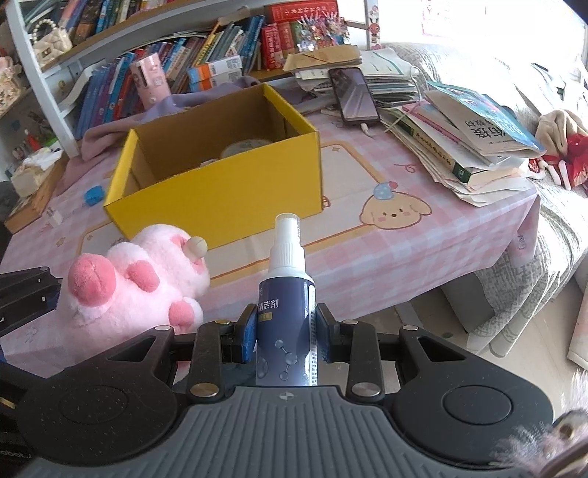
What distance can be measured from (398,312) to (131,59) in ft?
4.117

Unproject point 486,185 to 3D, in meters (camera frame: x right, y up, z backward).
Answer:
(0.322, 0.095, -0.344)

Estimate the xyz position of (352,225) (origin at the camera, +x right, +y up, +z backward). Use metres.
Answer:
(0.086, 0.024, -0.340)

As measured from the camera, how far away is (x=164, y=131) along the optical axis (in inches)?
15.84

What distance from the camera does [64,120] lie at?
541 millimetres

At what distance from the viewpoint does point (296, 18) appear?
2.007 ft

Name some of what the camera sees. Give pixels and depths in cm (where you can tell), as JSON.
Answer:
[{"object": "yellow box", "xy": [220, 194], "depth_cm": 28.5}, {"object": "phone", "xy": [352, 93], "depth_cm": 49.1}, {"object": "pink checked tablecloth", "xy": [404, 235], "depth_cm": 32.0}, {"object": "bookshelf", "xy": [122, 38]}, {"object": "blue spray bottle", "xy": [284, 298], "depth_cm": 13.2}]

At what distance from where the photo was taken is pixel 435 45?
2.730 feet

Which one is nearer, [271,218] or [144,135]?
[271,218]

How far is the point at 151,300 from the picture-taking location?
0.370 ft

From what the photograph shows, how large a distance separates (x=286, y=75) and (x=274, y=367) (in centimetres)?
78.1

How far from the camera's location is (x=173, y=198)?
26.7 centimetres

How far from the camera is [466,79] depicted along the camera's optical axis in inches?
30.92

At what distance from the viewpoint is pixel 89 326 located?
0.311 ft

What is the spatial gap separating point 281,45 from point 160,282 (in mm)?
844

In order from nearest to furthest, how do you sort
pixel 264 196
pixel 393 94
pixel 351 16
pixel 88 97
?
pixel 264 196
pixel 393 94
pixel 88 97
pixel 351 16

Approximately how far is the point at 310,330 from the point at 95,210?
1.699 ft

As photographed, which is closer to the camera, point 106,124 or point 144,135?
point 144,135
